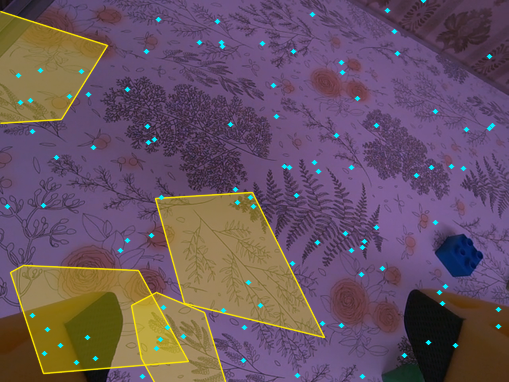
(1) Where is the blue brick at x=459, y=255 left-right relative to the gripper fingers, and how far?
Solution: Should be 203 mm to the right.
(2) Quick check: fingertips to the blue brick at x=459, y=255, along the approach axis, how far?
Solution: Approx. 183 mm.
